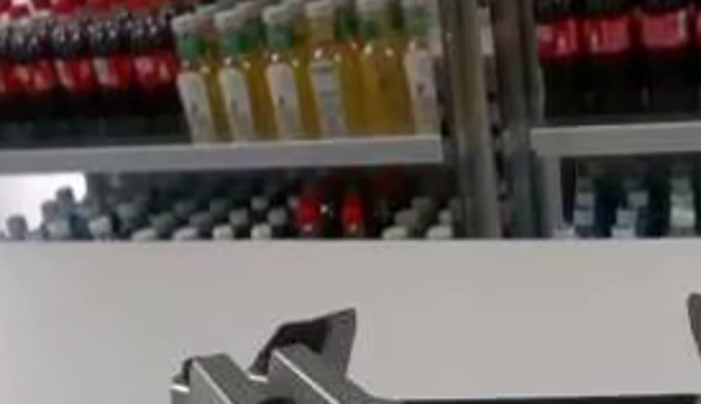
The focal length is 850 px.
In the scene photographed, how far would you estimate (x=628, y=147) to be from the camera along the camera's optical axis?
1.064 metres

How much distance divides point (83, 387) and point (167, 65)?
2.836 feet

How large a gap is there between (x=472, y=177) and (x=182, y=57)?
1.606 ft

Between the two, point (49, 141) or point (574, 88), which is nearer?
point (574, 88)

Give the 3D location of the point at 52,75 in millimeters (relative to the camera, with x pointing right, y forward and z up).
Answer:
(-458, 1410, 202)

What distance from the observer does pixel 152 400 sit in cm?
50.5

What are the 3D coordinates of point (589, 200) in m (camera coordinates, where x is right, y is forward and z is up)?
(0.355, 1.218, 0.001)

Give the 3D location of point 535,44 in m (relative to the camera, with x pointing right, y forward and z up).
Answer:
(0.247, 1.094, 0.210)

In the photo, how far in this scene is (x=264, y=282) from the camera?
62.2 centimetres

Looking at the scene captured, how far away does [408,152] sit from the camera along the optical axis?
1.179 metres

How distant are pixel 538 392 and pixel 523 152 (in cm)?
72.1

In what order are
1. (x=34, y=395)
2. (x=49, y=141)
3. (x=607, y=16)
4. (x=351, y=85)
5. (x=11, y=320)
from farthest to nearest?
(x=49, y=141), (x=351, y=85), (x=607, y=16), (x=11, y=320), (x=34, y=395)

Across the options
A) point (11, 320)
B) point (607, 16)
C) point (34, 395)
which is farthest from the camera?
point (607, 16)

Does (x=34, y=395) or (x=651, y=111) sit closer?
(x=34, y=395)

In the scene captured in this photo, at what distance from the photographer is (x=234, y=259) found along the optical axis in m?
0.673

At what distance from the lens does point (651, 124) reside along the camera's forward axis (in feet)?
3.436

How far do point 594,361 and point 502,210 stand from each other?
69.3cm

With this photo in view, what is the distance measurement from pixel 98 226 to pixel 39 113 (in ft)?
0.664

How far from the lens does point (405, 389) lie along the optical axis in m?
0.460

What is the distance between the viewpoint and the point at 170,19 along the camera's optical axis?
4.341 ft

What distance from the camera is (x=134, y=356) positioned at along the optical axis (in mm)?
559

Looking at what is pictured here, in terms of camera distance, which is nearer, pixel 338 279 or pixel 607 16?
pixel 338 279

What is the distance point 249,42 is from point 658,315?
0.917m
